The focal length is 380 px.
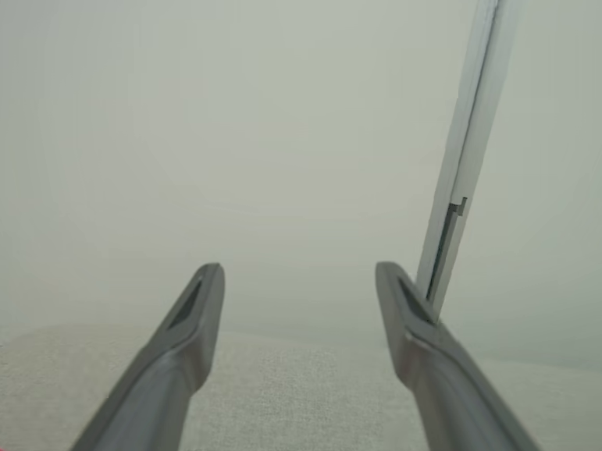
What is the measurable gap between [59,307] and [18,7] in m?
0.54

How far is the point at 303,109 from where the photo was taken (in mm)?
661

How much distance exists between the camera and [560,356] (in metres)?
0.77

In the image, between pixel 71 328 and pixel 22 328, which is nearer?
pixel 71 328

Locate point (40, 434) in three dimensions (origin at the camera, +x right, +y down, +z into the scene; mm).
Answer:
(-194, 155, 274)

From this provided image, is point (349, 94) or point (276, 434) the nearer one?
point (276, 434)

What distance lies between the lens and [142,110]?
0.67m

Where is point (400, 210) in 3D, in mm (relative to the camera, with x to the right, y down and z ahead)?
(184, -29, 707)

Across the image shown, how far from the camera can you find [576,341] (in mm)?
760

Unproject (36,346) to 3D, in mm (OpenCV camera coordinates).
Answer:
(-280, 129, 399)

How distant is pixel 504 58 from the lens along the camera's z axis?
0.63 metres

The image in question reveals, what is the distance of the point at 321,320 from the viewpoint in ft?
2.54

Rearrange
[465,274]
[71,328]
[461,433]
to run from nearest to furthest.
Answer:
[461,433] → [71,328] → [465,274]

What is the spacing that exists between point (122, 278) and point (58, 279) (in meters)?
0.13

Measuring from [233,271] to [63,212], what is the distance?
1.088 feet

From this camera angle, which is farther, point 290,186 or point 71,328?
point 290,186

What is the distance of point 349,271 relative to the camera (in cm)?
74.2

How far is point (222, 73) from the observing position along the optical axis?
64.7 centimetres

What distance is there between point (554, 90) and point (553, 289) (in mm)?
373

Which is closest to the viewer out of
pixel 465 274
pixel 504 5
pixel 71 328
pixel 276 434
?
pixel 276 434

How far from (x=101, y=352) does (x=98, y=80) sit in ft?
1.56

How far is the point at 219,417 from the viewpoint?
0.30 metres

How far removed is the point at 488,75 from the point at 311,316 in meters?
0.54
